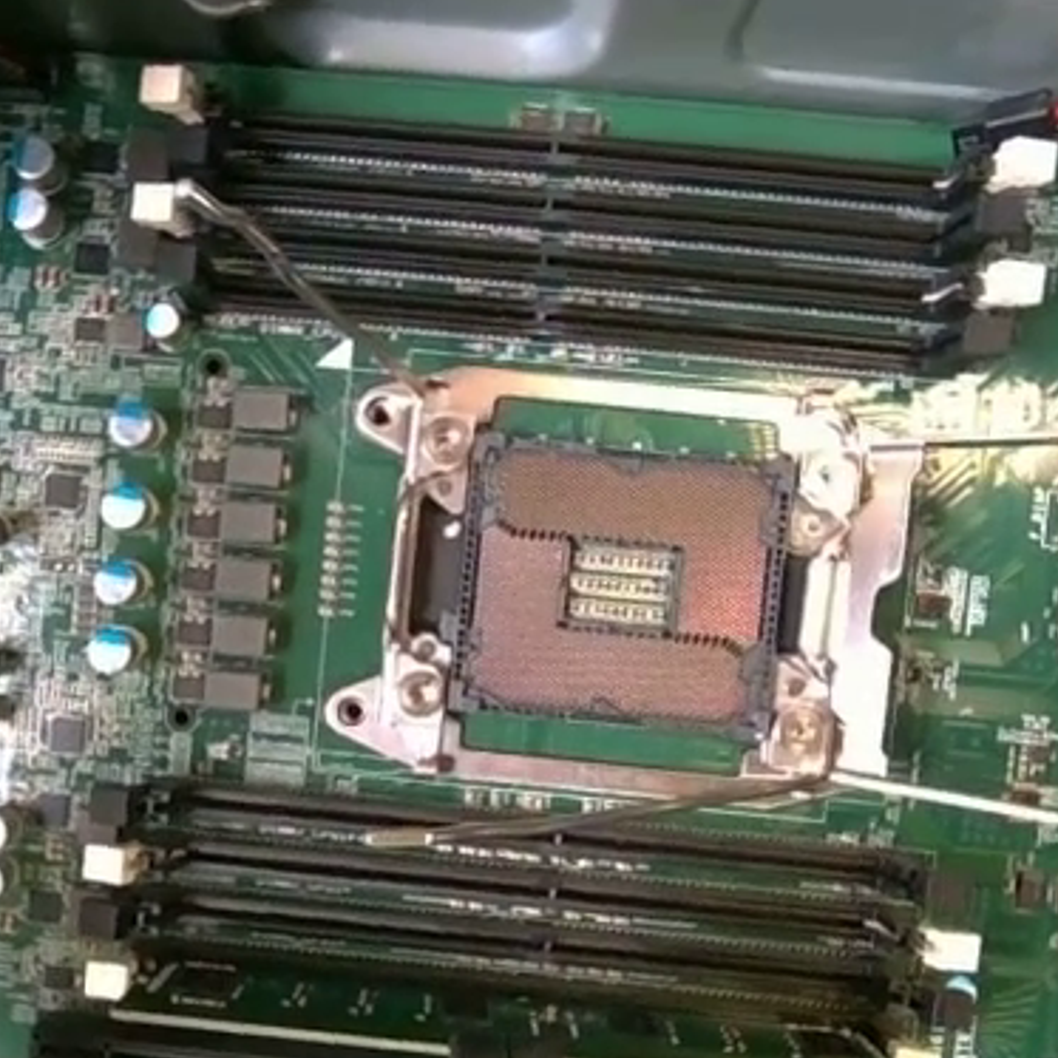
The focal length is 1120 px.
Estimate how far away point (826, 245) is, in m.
0.201
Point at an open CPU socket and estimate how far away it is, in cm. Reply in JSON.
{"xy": [628, 571], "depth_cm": 20.8}
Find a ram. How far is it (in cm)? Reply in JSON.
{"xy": [741, 1016], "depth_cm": 20.7}
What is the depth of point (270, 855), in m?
0.209
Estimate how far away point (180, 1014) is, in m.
0.183
